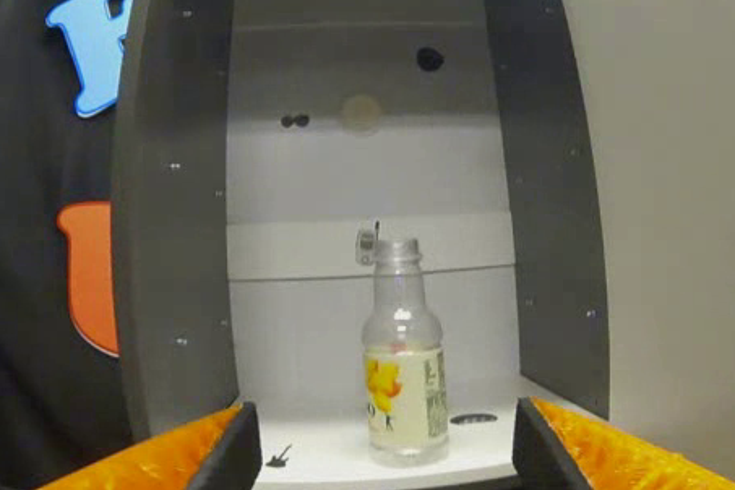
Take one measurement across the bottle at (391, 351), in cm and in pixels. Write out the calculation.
True span ≈ 5.4 cm
Opposite edges: (364, 354), (442, 348)
Apparent span = sqrt((442 - 364)^2 + (354 - 348)^2) = 78 px
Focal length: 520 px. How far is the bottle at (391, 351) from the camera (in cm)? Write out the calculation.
Depth = focal length * true span / apparent span = 520 * 5.4 / 78 = 36.0 cm
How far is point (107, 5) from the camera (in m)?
0.851
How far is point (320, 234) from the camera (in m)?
0.584
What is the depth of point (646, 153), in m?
0.308
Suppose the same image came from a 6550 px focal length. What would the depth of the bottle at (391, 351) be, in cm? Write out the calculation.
Depth = focal length * true span / apparent span = 6550 * 5.4 / 78 = 453.5 cm
